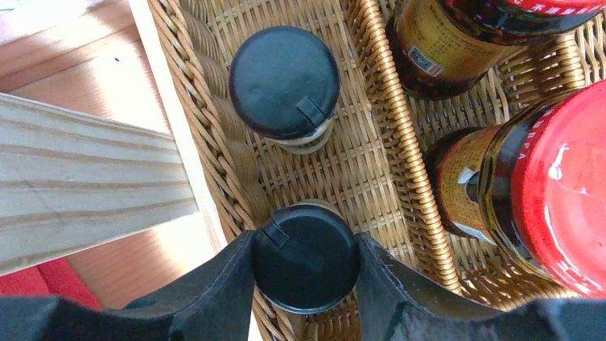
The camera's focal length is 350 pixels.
The true width of the black-capped condiment bottle at 283,76 is 3.9 cm.
Between the black-capped condiment bottle at 283,76 and the wicker basket at 262,177, the one that comes first in depth is the black-capped condiment bottle.
The actual distance between the black-capped condiment bottle at 283,76 and the wicker basket at 262,177 is close to 11.6 cm.
